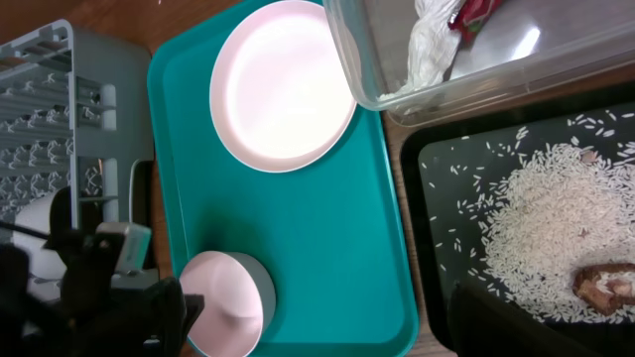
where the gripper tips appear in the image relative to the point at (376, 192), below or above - below
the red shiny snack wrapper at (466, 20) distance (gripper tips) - 26.1 centimetres
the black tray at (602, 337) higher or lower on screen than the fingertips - lower
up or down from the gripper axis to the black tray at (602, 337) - down
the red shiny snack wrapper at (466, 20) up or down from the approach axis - up
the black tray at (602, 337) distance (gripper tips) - 28.3 centimetres
